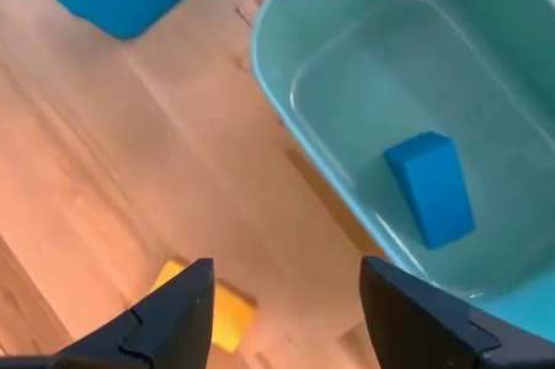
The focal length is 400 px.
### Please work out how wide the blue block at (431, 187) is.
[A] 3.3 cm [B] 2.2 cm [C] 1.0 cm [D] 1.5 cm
A

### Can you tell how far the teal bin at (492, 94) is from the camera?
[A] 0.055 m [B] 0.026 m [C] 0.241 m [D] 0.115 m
C

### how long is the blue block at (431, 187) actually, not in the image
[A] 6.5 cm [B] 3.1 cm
A

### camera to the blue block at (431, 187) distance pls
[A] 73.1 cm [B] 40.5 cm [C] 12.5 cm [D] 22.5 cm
D

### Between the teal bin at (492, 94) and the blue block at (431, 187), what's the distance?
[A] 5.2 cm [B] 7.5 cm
B

